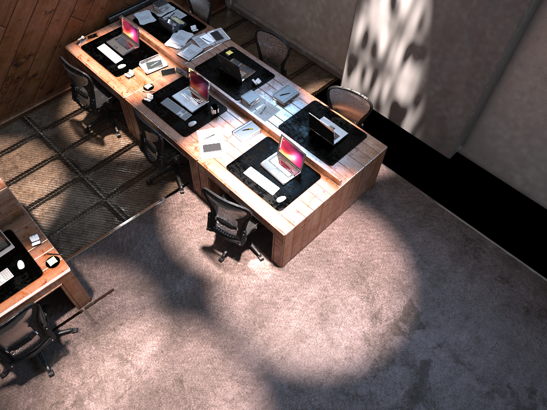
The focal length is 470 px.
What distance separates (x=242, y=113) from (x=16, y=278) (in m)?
3.01

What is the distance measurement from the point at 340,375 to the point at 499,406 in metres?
1.56

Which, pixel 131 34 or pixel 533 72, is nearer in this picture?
pixel 533 72

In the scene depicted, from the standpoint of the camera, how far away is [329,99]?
227 inches

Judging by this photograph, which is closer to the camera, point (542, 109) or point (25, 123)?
point (542, 109)

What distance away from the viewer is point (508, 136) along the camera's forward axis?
19.1 feet

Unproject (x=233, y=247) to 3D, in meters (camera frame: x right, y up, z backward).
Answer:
(-0.46, -0.50, -5.52)

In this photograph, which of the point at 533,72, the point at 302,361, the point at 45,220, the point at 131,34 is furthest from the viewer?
the point at 131,34

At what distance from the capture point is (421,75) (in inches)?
228

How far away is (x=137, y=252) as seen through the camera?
5.45m

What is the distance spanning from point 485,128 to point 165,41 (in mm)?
4370

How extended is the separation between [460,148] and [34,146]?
18.7 feet

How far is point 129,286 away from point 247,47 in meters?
4.38

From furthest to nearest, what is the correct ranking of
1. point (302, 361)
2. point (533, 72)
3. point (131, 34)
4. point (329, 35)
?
1. point (329, 35)
2. point (131, 34)
3. point (533, 72)
4. point (302, 361)

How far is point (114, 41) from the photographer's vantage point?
6.40 m

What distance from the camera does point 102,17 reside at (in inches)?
261

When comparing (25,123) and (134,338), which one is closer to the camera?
(134,338)

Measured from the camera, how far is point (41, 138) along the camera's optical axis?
6.39 metres

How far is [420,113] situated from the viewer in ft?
20.3

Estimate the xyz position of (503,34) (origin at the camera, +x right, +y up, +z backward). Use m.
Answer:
(2.32, 1.72, -4.78)

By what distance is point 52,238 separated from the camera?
5515 millimetres

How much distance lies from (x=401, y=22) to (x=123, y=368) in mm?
4888

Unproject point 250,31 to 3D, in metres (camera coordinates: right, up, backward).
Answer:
(-0.39, 2.88, -7.87)
